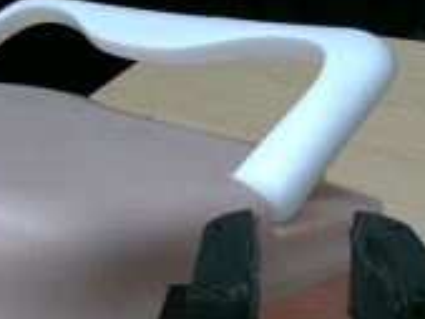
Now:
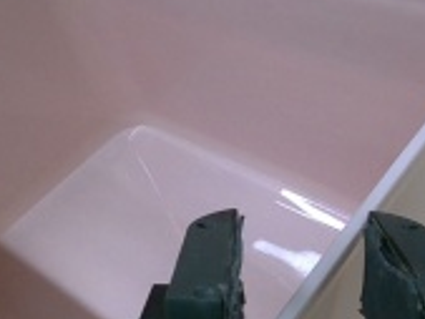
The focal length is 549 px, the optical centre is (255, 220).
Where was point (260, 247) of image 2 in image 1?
out of view
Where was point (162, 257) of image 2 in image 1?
out of view
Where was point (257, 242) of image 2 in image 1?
out of view
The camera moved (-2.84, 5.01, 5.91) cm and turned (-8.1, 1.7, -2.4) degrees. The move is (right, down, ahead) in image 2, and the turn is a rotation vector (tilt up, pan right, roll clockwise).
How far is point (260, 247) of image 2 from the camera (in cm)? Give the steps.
Match in image 1: out of view, so can't triangulate
Depth by eye ~ 26.1 cm
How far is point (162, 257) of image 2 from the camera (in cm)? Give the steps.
Match in image 1: out of view, so can't triangulate
Depth by eye ~ 26.7 cm
